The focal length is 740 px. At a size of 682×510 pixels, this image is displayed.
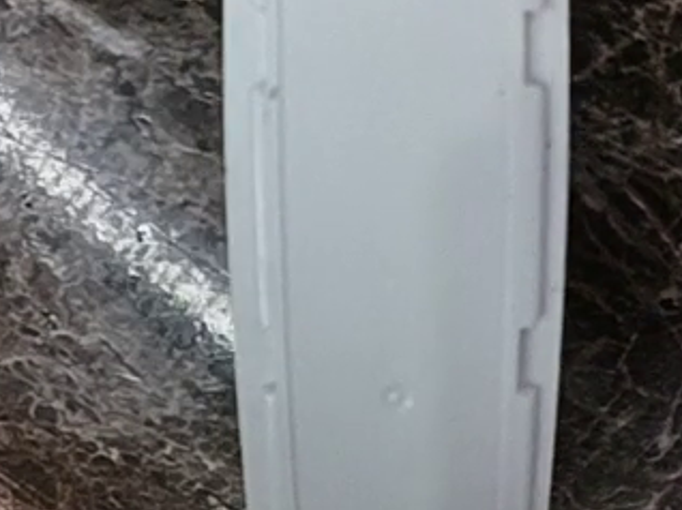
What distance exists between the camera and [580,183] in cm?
9.6

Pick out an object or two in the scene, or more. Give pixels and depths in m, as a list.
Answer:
- remote control [395,183]: 0.061 m

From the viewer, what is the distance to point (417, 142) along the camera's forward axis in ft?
0.196

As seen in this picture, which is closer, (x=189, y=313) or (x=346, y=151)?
(x=346, y=151)

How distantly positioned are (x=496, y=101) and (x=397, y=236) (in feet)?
0.046

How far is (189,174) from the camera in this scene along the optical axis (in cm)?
10.1

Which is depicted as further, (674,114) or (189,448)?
(189,448)

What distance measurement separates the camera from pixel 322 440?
2.64 inches

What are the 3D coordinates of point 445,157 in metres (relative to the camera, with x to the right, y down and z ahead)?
(0.009, -0.008, 0.060)

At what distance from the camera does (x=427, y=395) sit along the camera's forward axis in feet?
0.212

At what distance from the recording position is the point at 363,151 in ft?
0.198

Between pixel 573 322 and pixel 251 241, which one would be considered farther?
pixel 573 322

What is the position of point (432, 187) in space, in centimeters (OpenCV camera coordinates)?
(0.8, -0.6, 6.0)

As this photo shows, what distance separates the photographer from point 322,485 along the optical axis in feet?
0.224

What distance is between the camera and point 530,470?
0.216 feet

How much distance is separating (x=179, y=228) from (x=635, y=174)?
0.065 m
